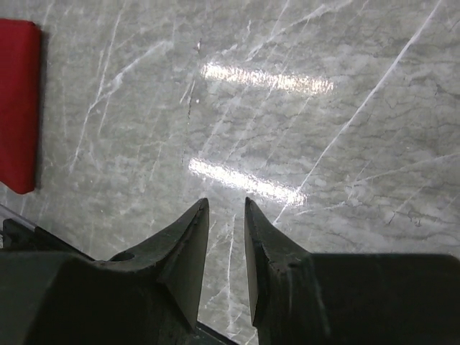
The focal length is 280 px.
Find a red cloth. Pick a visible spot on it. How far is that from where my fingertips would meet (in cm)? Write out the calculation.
Where the fingertips would meet: pixel (225, 206), depth ≈ 14.9 cm
Red cloth: pixel (19, 35), depth ≈ 38.9 cm
Ahead = object depth - fingertip depth = 38.9 - 14.9 = 24.0 cm
Right of the fingertips ≈ -29.5 cm
Down from the fingertips ≈ -20.7 cm
Straight-line distance = sqrt(ahead^2 + right^2 + down^2) = sqrt(24.0^2 + (-29.5)^2 + (-20.7)^2) = 43.3 cm
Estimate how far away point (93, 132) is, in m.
0.38
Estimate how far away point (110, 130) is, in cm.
36.7
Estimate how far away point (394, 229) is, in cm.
23.1
